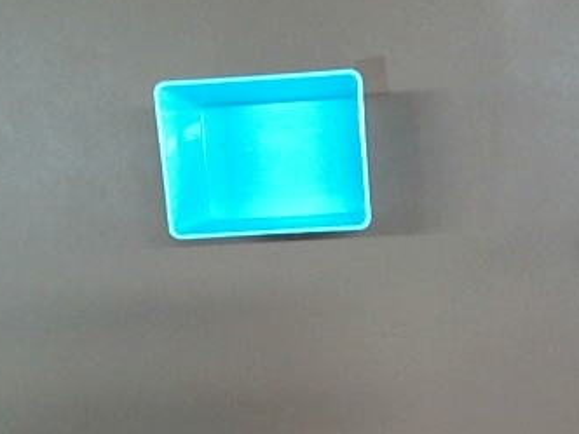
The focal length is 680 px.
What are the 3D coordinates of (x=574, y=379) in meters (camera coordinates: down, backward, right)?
(0.131, -0.515, 0.232)

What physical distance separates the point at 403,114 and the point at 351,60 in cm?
5.7

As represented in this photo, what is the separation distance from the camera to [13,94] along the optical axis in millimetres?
591

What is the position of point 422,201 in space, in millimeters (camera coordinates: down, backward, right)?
(-12, -533, 106)

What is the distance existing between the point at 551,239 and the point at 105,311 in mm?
371

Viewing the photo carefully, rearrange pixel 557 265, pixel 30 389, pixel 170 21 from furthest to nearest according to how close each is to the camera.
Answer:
pixel 30 389, pixel 170 21, pixel 557 265

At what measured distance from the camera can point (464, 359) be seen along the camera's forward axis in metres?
0.53

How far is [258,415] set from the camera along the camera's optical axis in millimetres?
567

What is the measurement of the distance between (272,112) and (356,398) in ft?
0.79

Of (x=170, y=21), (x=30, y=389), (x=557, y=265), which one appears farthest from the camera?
(x=30, y=389)

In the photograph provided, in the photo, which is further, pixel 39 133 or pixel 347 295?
pixel 39 133

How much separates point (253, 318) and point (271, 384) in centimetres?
5.8

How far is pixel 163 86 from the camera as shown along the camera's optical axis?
1.622 feet

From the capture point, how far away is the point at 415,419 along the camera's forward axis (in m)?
0.54

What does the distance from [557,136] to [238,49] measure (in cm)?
25.6

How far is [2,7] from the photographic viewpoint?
0.59 m

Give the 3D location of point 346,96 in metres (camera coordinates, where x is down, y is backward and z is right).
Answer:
(-0.091, -0.533, 0.045)

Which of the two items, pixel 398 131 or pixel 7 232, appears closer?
pixel 398 131

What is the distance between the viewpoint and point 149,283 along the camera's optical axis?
1.897ft

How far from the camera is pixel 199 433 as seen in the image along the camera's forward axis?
22.72 inches

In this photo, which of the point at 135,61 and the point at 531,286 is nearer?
the point at 531,286

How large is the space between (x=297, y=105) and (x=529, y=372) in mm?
284

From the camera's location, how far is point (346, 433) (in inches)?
21.78
